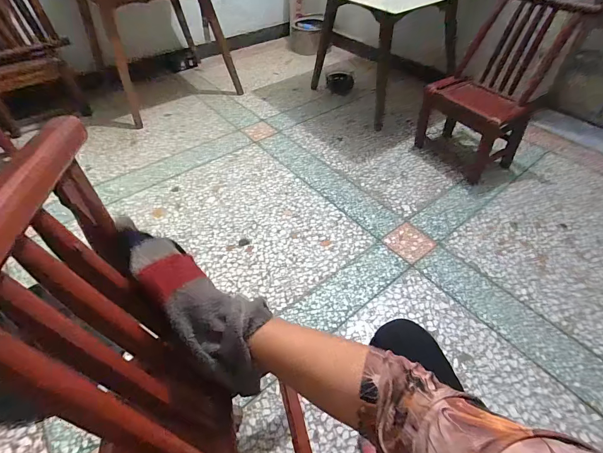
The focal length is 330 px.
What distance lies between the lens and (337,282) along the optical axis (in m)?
1.078

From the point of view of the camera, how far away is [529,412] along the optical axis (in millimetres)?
816

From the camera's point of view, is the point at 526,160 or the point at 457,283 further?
the point at 526,160

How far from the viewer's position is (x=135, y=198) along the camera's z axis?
1383mm

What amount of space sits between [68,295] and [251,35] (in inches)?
105.63

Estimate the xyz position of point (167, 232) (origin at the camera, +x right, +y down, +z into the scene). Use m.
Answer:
(-0.497, 0.019, 1.261)

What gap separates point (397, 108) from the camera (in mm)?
1551

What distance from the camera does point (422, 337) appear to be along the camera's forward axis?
548 millimetres

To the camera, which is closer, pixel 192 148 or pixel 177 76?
pixel 192 148

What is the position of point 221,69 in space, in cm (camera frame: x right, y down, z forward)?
(-52.1, -103.9, 214.9)

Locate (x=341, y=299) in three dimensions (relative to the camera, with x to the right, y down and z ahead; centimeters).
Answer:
(13.0, 22.9, 104.0)

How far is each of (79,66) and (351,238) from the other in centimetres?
187.9

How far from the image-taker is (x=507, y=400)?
0.837m

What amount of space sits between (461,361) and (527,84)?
3.323ft

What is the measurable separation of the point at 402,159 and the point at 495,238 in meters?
0.517

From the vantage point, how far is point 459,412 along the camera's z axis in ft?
0.910

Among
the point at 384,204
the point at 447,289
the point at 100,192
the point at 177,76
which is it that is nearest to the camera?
the point at 447,289

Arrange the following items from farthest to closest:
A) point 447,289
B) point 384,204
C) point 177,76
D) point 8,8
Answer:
point 177,76 → point 8,8 → point 384,204 → point 447,289

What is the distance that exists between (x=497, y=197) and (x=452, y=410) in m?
1.217

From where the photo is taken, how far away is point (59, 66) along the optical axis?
1.856 meters

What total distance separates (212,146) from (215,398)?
54.73 inches

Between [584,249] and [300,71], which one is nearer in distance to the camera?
[584,249]

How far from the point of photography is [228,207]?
52.63 inches
